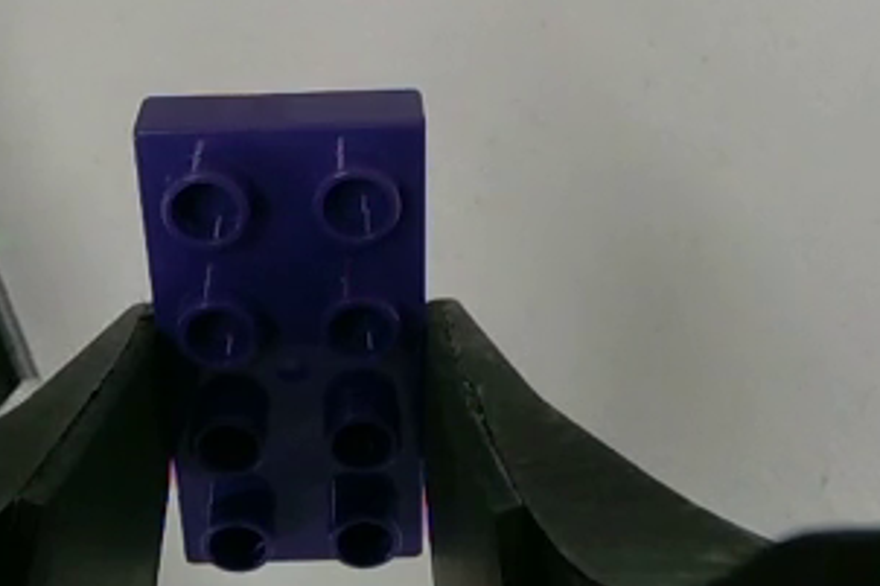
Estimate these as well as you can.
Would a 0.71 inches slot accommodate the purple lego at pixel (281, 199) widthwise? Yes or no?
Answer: no
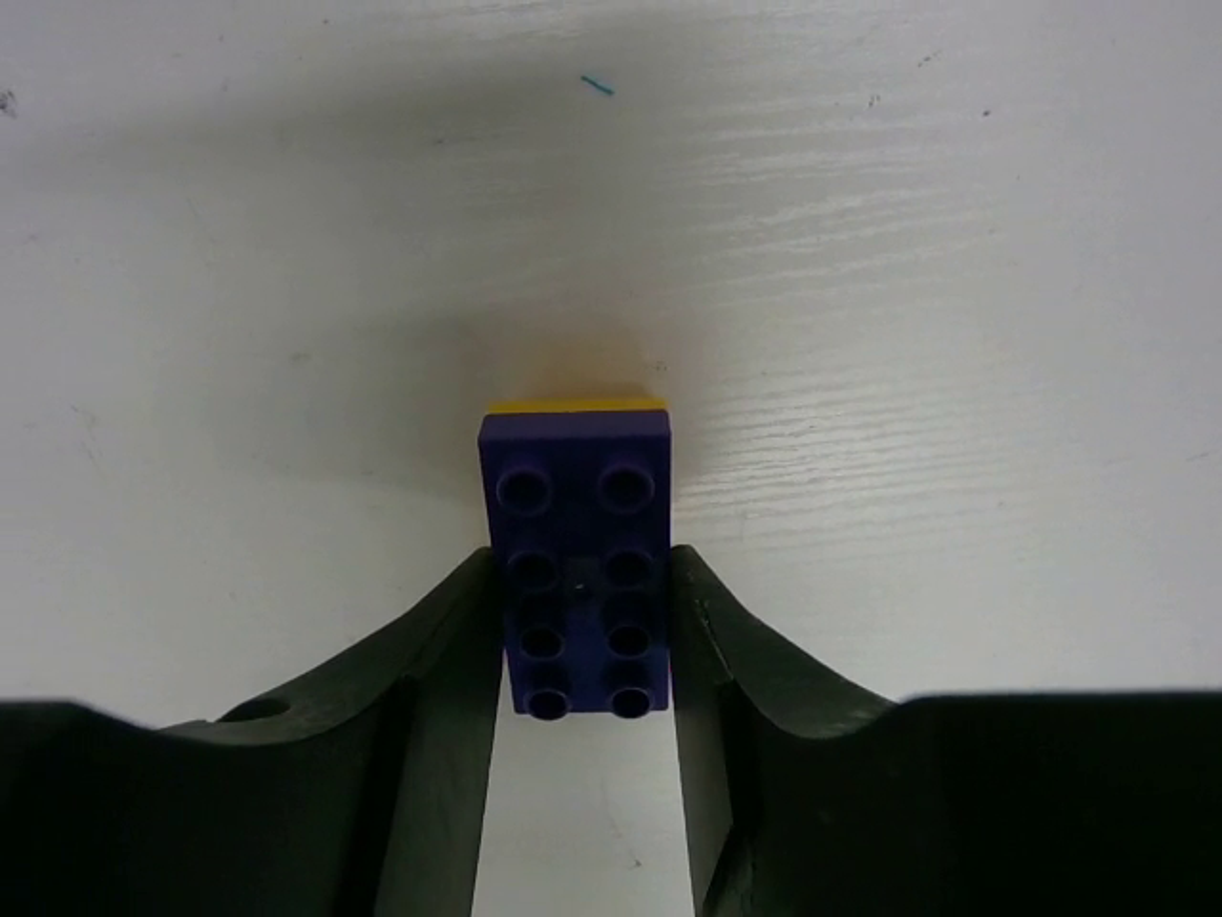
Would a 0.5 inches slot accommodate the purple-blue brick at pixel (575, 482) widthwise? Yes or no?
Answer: no
